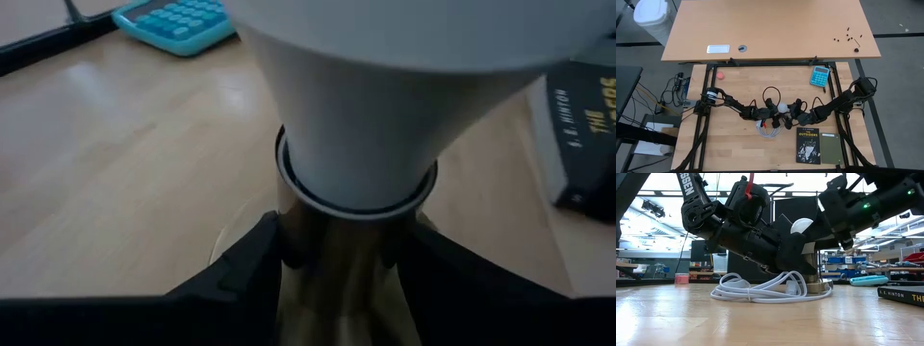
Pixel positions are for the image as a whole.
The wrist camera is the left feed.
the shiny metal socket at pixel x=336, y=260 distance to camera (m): 0.082
